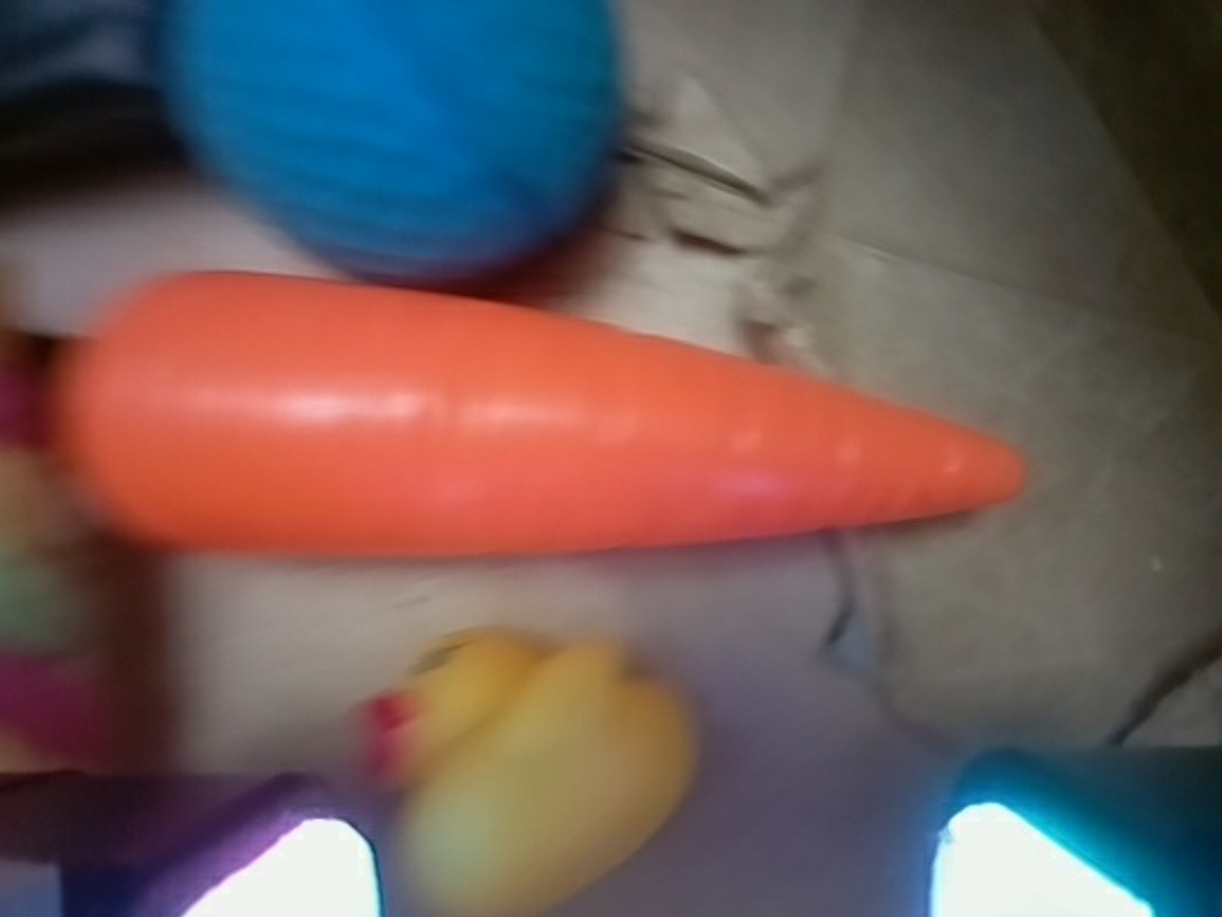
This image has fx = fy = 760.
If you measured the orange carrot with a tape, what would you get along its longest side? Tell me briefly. 3.8 inches, roughly.
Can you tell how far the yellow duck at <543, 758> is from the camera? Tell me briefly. 3.0 inches, roughly.
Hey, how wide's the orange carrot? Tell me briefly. About 0.9 inches across.
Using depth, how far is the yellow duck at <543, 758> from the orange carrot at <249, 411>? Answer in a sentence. It comes to 1.7 inches.
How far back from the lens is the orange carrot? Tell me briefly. Depth: 2.7 inches.
